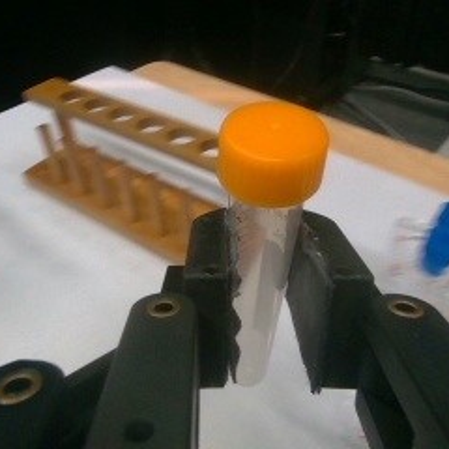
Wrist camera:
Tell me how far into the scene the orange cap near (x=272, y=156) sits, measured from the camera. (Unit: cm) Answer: Roughly 6.0 centimetres
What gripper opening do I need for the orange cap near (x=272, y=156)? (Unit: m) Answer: Roughly 0.017 metres
